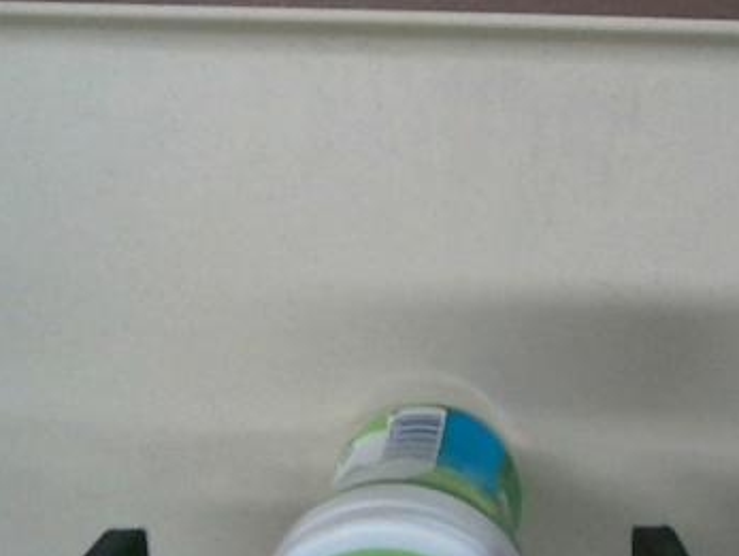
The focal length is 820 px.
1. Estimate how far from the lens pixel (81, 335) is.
~9.5 in
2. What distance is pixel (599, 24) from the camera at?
~8.0 in
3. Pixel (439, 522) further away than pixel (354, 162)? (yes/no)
no
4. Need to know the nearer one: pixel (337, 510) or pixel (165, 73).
pixel (337, 510)
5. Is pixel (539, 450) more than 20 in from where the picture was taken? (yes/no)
no
